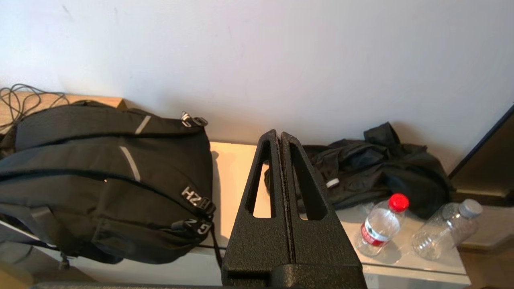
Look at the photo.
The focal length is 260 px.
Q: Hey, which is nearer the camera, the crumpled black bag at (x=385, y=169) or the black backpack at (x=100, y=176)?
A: black backpack
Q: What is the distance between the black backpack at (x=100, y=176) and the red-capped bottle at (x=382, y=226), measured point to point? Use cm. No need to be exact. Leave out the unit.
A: 55
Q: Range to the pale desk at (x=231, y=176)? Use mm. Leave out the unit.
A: 759
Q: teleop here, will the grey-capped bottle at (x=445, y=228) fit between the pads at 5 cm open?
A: no
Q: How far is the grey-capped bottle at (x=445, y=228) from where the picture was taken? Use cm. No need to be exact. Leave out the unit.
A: 54
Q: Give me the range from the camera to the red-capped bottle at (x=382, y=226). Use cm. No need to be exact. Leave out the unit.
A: 52
